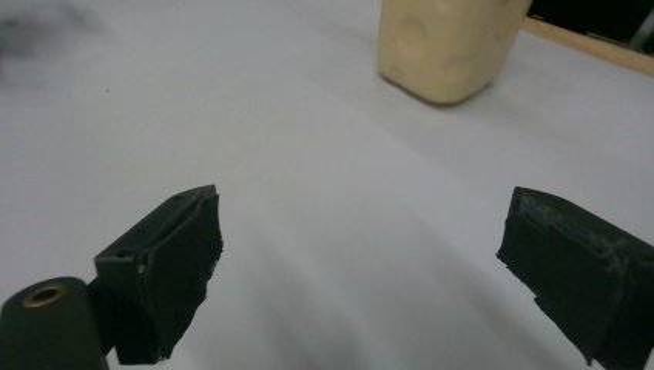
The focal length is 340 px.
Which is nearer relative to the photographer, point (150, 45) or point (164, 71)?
point (164, 71)

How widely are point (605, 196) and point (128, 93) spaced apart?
342 mm

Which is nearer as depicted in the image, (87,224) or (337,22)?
(87,224)

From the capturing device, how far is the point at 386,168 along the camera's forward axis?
213 millimetres

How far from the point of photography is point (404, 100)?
0.869 feet

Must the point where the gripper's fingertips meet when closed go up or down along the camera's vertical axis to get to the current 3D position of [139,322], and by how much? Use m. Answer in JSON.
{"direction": "down", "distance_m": 0.019}

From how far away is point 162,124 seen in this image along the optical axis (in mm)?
242

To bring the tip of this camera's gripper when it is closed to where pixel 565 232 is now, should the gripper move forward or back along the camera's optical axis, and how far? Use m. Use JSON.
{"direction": "back", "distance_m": 0.041}

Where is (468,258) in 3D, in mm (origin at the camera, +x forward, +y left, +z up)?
(169, -72, -37)

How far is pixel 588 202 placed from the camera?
7.66 inches

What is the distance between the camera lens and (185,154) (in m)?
0.220

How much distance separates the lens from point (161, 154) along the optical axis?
22.0 centimetres

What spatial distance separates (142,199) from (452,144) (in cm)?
20.0

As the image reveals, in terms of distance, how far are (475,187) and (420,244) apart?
5.8 centimetres

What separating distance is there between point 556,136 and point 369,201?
15.1 cm

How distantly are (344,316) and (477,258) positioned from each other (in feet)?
0.244

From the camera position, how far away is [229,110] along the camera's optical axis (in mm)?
254

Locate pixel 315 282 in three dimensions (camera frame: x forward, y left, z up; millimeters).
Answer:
(161, 5, -47)

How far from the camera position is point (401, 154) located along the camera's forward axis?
0.222 meters

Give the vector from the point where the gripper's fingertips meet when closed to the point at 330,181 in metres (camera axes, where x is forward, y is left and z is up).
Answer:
(0.093, 0.006, 0.009)

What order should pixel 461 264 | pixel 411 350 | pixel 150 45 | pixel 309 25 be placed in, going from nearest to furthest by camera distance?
pixel 411 350
pixel 461 264
pixel 150 45
pixel 309 25

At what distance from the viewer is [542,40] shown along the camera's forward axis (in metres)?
0.344

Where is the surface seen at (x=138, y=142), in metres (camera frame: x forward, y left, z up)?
(0.228, 0.129, 0.029)

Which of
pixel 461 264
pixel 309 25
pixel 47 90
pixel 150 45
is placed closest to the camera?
pixel 461 264

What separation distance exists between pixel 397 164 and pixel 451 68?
3.10 inches

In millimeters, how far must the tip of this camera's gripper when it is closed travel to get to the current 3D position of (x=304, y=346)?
70

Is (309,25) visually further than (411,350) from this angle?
Yes
